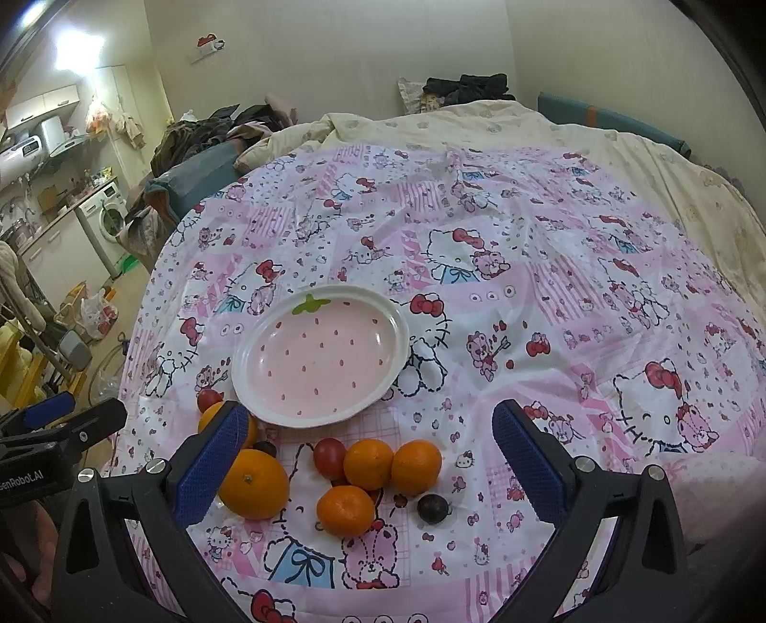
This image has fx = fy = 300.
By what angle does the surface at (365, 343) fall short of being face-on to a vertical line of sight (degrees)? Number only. 7
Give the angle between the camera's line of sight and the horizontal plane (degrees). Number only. 46
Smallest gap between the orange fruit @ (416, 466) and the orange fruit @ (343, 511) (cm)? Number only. 2.1
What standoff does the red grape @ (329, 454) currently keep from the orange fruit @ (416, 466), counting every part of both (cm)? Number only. 4.2
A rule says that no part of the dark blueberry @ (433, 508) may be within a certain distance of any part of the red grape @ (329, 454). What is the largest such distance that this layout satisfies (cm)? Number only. 6.6
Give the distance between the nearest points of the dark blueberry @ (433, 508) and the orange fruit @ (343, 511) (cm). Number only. 3.2
